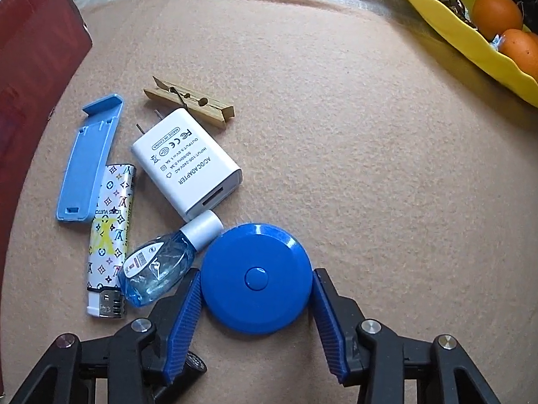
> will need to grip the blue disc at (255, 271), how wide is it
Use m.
Approx. 0.048m.
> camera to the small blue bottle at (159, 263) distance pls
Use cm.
Approx. 11.1cm.
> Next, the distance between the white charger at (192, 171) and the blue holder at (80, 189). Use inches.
Approx. 2.8in.
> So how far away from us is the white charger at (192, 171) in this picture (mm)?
Approx. 116mm.
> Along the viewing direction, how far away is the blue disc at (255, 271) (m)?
Approx. 0.110m.
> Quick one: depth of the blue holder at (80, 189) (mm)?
Approx. 127mm.
